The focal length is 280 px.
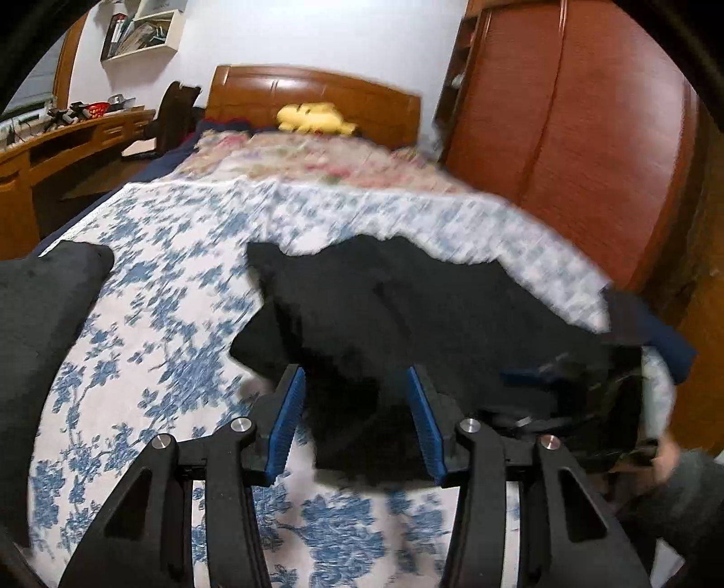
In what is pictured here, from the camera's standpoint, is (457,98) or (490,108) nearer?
(490,108)

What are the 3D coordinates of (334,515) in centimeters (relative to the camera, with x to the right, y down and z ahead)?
(-1.3, 12.4, 13.0)

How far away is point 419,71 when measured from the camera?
146.3 centimetres

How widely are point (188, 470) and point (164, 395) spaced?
15.4 centimetres

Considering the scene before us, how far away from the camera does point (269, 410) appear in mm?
86

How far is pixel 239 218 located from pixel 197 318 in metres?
0.26

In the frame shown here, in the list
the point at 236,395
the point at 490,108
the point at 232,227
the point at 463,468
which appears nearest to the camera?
the point at 463,468

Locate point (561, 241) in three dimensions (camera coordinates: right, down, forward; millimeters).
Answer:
(682, -209, 724)

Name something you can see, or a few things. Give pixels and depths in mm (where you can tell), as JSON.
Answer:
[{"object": "dark cushion", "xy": [41, 316]}, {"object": "red-brown wardrobe", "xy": [565, 136], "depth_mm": 734}]

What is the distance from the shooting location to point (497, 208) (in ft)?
2.69

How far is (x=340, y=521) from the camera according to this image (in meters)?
0.13

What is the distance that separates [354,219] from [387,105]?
1.57m

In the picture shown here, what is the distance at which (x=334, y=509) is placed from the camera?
13.3cm

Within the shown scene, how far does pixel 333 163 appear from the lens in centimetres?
107.8

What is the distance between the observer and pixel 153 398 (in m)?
0.17

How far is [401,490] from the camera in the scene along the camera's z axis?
0.15 metres

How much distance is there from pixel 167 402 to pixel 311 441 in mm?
117

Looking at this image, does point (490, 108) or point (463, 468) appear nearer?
point (463, 468)
